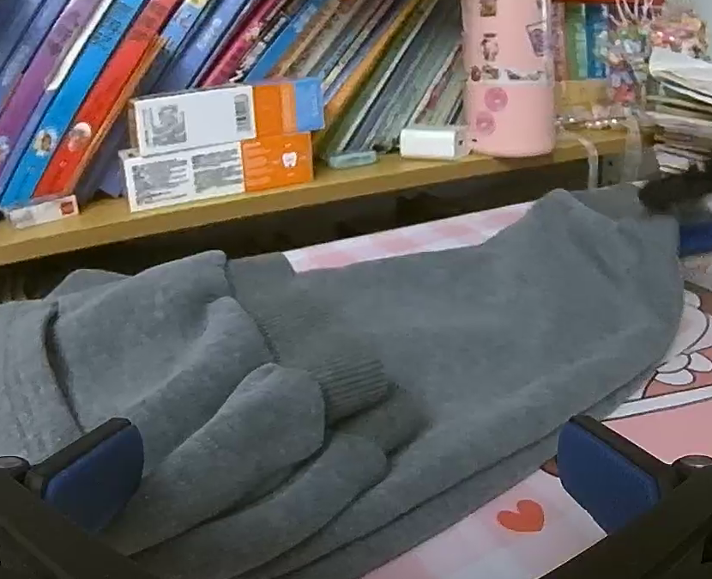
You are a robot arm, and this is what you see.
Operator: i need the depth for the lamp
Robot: Not in view.
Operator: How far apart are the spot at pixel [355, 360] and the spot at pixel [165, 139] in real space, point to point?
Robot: Roughly 11.5in.
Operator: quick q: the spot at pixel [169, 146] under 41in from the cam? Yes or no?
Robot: Yes.
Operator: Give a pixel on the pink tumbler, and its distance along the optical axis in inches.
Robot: [506, 61], 19.7in
